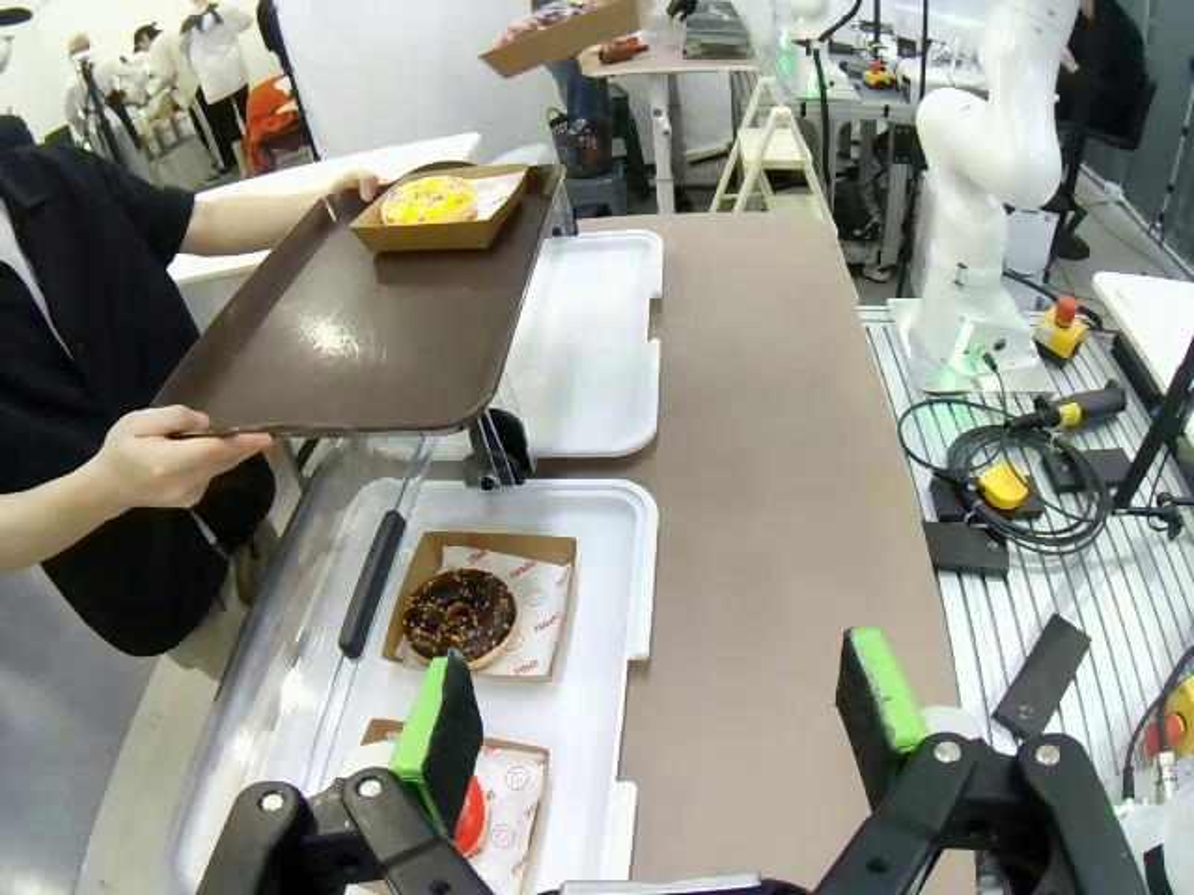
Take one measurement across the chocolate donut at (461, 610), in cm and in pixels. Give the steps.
Physical span: about 9.1 cm
Edges: (406, 608), (514, 622)
Span in pixels = sqrt((514 - 406)^2 + (622 - 608)^2) = 109 px
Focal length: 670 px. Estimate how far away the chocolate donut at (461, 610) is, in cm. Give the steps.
Distance from the camera = focal length * physical span / span in pixels = 670 * 9.1 / 109 = 55.9 cm
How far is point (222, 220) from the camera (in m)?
0.73
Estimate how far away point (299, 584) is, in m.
0.57
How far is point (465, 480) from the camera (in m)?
0.63
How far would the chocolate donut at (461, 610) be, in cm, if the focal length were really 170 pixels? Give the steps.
Distance from the camera = focal length * physical span / span in pixels = 170 * 9.1 / 109 = 14.2 cm
